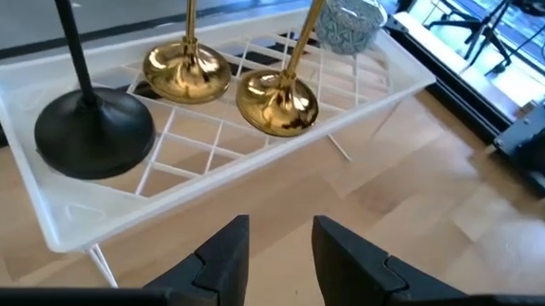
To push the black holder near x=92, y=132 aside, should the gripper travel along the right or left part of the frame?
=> Left
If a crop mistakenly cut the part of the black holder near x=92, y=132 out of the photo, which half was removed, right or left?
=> Left
